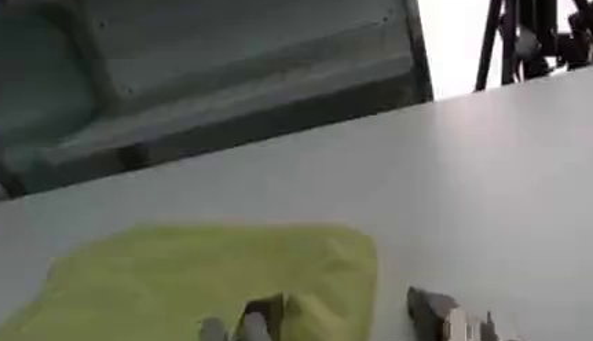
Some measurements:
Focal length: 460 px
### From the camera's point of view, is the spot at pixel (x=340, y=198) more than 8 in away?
yes

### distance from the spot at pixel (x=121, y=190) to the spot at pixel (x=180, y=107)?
626 mm

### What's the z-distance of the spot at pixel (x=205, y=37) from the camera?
1325 mm

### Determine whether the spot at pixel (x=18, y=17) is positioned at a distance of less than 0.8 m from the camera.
no

